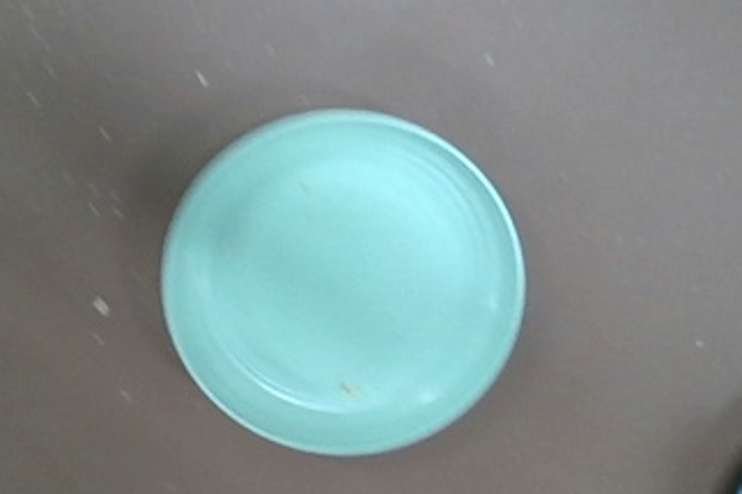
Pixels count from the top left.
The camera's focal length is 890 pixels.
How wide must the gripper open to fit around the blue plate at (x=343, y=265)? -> That'd be about 20.2cm.
